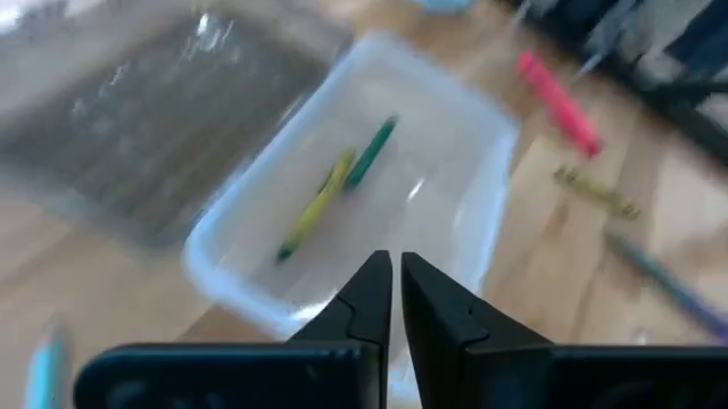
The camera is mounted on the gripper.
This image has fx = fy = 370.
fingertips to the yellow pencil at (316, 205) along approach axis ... 4.3 inches
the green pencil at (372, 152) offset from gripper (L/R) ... 0.3 inches to the left
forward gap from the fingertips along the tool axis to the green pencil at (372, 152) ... 6.1 inches
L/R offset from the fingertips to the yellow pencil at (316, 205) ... 1.6 inches to the left
